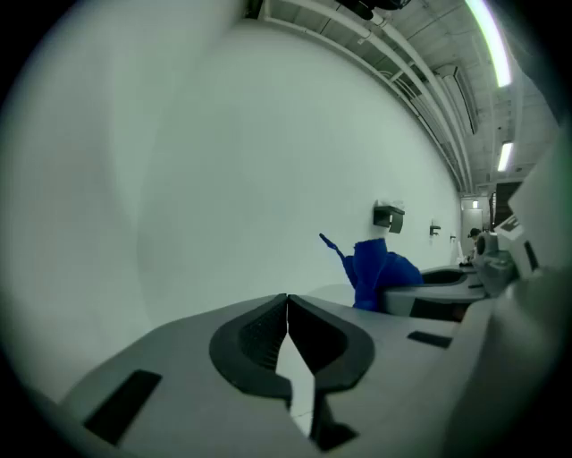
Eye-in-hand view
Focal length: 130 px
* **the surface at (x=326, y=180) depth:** 56.7 centimeters
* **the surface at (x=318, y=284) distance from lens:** 58.4 centimeters
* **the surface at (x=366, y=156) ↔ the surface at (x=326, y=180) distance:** 35.7 centimeters
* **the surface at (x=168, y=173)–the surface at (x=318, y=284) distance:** 74.4 centimeters
